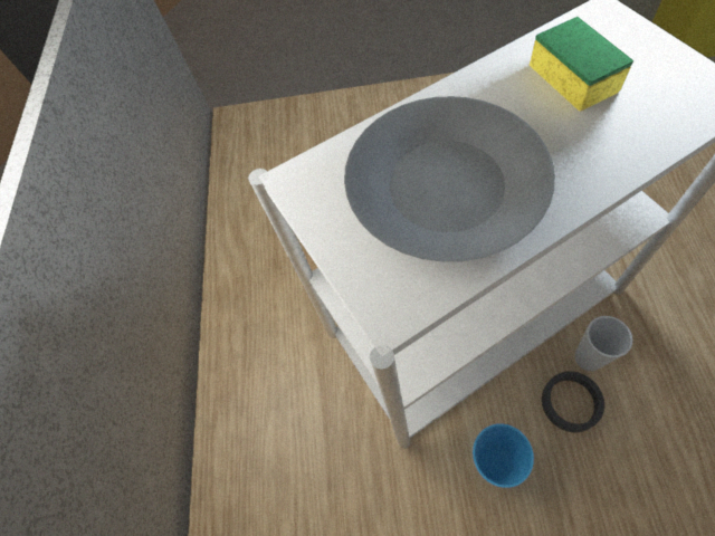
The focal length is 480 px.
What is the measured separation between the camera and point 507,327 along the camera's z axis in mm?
620

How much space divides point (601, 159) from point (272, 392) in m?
0.652

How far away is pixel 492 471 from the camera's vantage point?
752mm

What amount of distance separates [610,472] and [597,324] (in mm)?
233

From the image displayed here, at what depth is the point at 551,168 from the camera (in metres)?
0.435

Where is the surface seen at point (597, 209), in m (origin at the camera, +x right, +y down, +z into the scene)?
(0.224, -0.055, 0.436)

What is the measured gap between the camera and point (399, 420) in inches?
22.95

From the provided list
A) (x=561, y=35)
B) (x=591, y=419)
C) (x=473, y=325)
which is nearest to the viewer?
(x=561, y=35)

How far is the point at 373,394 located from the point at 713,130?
61.5 cm

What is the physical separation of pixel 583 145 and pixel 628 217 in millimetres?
266

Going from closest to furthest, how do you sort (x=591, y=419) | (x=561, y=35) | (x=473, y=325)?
(x=561, y=35) → (x=473, y=325) → (x=591, y=419)

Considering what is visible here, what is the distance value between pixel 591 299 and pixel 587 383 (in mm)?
159

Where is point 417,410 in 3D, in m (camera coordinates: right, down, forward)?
(0.100, 0.239, 0.800)

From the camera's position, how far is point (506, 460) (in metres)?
0.756

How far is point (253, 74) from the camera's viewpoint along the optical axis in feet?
8.791

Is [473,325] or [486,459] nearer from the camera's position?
[473,325]

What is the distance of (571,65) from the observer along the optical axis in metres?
0.472

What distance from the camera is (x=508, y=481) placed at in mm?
698

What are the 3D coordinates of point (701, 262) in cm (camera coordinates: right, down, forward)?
(65.5, -0.9, 87.3)

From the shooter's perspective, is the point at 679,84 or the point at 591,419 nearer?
the point at 679,84

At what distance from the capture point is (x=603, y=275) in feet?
2.854

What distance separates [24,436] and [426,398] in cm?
54.3

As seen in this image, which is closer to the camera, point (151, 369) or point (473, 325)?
point (473, 325)
